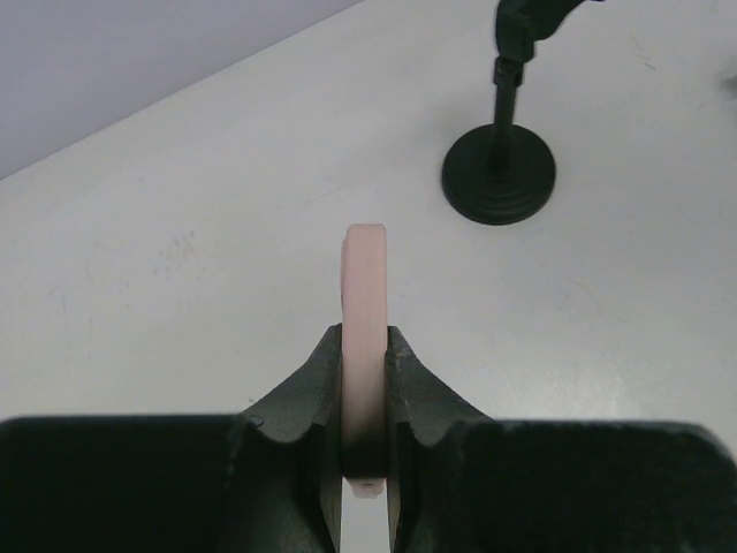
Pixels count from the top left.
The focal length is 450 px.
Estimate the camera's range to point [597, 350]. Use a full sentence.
Looking through the camera, point [597, 350] is about 380 mm away.
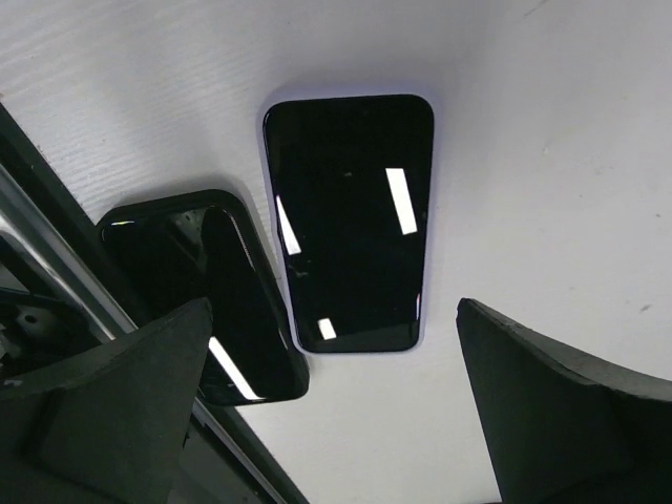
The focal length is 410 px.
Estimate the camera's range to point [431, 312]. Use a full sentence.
Looking through the camera, point [431, 312] is about 237 mm away.
